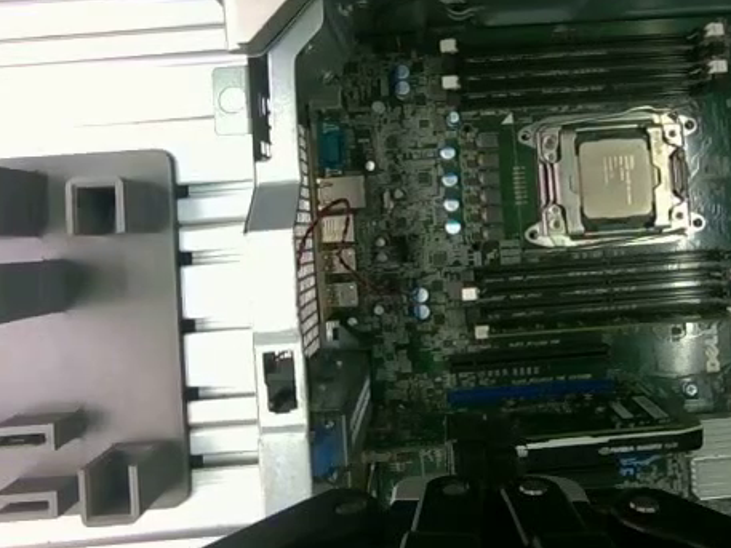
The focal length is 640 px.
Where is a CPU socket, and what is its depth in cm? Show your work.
Position in the image: (613, 174)
Edge pixels: (540, 184), (687, 172)
Span in the image = √((687 - 540)² + (184 - 172)²) = 147 px
Actual span ≈ 8.3 cm
Distance from the camera = focal length × actual span / span in the image = 640 × 8.3 / 147 = 36.1 cm
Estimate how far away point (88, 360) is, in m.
0.363
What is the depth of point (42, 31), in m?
0.377
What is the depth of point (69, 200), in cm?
32.8
